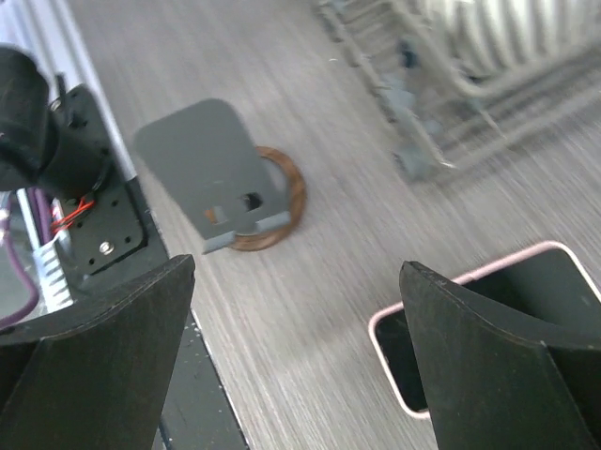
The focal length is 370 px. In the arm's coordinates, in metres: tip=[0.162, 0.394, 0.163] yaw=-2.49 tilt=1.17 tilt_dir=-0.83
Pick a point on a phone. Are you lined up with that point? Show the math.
Phone: at (541, 280)
Where the gripper would land if it went straight down: (337, 299)
Gap right in the picture: about 0.141 m
Gap up in the picture: about 0.010 m
Picture right, in the arm's axes = (cos(yaw), sin(yaw)) = (cos(-2.49), sin(-2.49)) = (-0.795, -0.606)
Picture up, in the arm's axes = (-sin(yaw), cos(yaw)) = (0.606, -0.795)
Move = gap right * picture right + gap up * picture up = 0.141 * (-0.795, -0.606) + 0.010 * (0.606, -0.795) = (-0.106, -0.093) m
Goal = tip + move = (0.162, 0.394) + (-0.106, -0.093) = (0.056, 0.301) m
Length of the move = sqrt((-0.106)^2 + (-0.093)^2) = 0.141 m
Lined up (within 0.02 m)? 0.141 >= 0.02, so no
